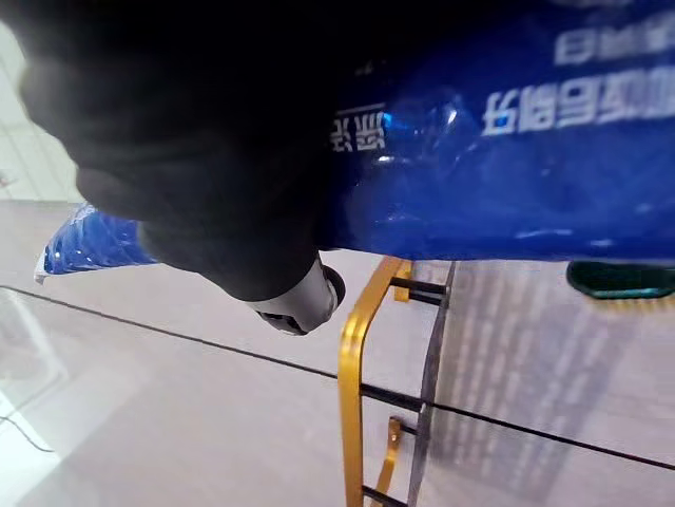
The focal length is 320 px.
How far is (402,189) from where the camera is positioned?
64 mm

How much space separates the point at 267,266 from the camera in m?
0.072

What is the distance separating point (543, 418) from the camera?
0.284m

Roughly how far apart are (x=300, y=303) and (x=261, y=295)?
0.048ft

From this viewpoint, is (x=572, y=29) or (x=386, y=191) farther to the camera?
(x=386, y=191)

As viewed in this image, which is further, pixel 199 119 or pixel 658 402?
pixel 658 402

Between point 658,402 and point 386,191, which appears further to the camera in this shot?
point 658,402

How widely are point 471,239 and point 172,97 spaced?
0.055 metres

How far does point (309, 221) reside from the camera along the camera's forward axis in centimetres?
7.1

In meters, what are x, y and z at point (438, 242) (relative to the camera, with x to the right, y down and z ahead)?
(0.022, -0.005, 0.066)

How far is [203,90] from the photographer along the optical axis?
43 millimetres

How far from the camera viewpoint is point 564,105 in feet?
0.151

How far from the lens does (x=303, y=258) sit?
7.8 centimetres

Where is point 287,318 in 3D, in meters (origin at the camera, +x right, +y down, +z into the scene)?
(-0.013, 0.016, 0.095)

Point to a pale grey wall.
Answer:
(159, 424)

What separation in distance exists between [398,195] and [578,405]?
1.004 ft

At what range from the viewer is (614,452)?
0.268 metres

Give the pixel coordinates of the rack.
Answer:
(353,360)

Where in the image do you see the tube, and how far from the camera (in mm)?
(506,158), 53 mm
